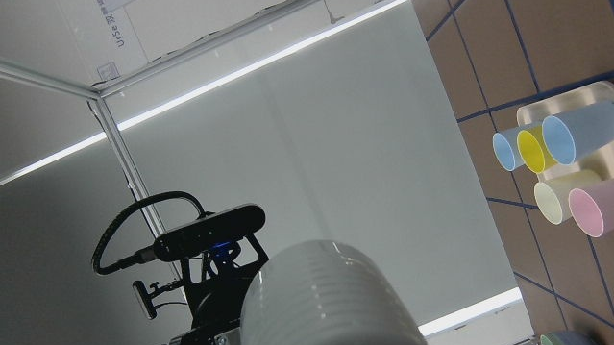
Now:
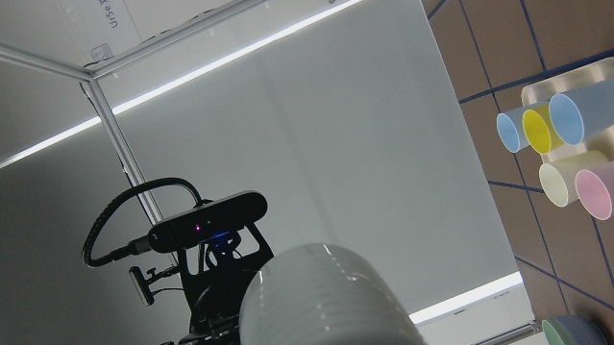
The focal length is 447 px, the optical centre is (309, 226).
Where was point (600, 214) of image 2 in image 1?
[592, 232]
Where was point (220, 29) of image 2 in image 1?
[225, 50]
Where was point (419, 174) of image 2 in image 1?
[419, 190]
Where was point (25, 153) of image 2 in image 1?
[31, 167]
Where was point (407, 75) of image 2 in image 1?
[407, 93]
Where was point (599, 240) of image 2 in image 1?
[594, 257]
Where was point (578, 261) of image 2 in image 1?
[575, 277]
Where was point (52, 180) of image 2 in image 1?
[57, 194]
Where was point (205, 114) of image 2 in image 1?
[208, 131]
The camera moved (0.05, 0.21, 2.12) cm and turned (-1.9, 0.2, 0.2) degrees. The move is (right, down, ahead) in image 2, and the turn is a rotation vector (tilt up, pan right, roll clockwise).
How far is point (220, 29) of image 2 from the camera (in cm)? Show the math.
Same point in image 1: (225, 50)
Lens distortion: small
Corrected for the turn = (225, 50) rotated by (1.9, -0.2, -0.2) degrees = (222, 33)
Disparity in y = 33 - 29 = 4 px, too small to triangulate
Depth ≈ 129.6 cm
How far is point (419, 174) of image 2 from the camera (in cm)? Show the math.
Same point in image 1: (419, 190)
Lens distortion: small
Corrected for the turn = (419, 190) rotated by (1.9, -0.2, -0.2) degrees = (418, 175)
Disparity in x = 418 - 419 = -1 px, too small to triangulate
Depth ≈ 229.6 cm
